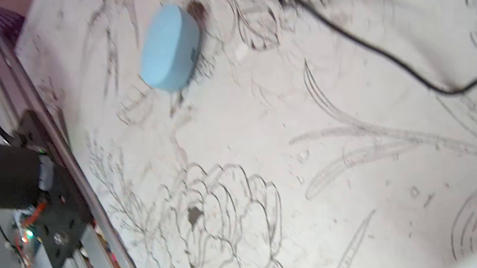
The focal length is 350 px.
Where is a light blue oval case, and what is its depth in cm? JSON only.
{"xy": [172, 44], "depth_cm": 25.2}
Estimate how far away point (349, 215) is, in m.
0.186
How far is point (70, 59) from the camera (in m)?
0.396
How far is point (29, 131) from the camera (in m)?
0.416
